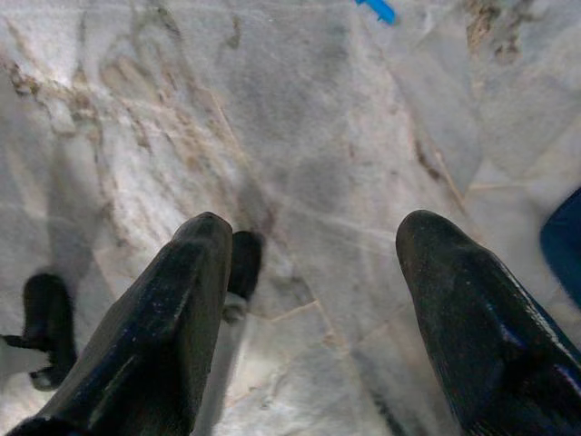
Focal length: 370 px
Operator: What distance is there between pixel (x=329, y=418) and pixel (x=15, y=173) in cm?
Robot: 70.3 centimeters
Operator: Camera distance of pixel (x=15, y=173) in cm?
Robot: 64.4 centimeters
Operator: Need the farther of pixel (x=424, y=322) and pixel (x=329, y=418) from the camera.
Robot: Pixel (x=329, y=418)
